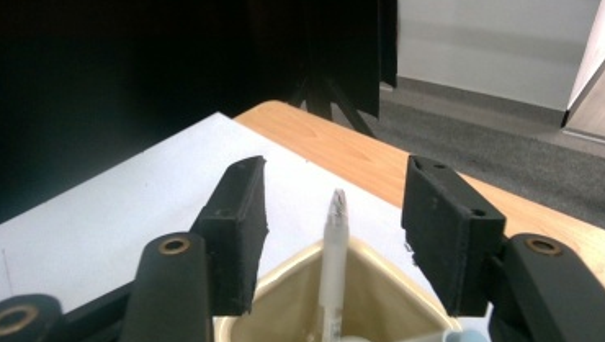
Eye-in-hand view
Checking: how far is the spot at pixel x=350, y=153 from the white pen at x=334, y=264 (millimeters)? No need to be exact. 289 mm
At what distance from the camera does the white pen at x=334, y=264 appear (millimeters)? No need to be exact. About 161 mm.
camera to the spot at pixel x=479, y=139 distance pls
Give it in millimeters. No need to be exact. About 1387 mm.
i need the depth for the spot at pixel x=40, y=259
Give it in millimeters. No need to be exact. Its depth is about 348 mm.
Checking: how far is the spot at pixel x=350, y=153 from my camera right now (millimeters)? No need to be exact. 440 mm, roughly.
Is the spot at pixel x=358, y=285 in front of the spot at pixel x=288, y=213, as seen from the camera? Write 1 for yes and 0 for no. 1
